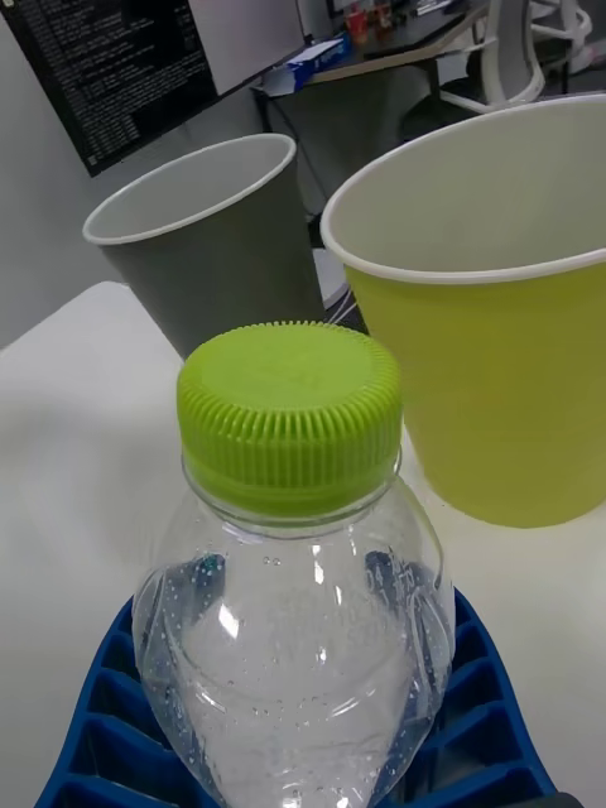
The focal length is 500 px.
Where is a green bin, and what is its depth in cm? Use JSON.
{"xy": [506, 379], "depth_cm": 25.3}
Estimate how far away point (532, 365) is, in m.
0.242
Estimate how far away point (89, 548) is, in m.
0.488
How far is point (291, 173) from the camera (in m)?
0.422
